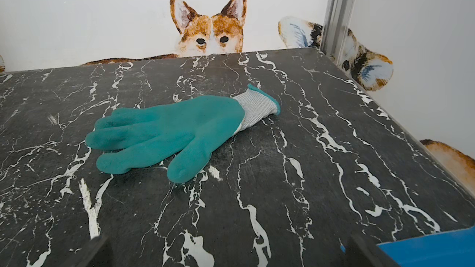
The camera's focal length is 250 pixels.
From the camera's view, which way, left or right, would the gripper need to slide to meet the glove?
left
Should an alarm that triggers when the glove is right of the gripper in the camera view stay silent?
yes
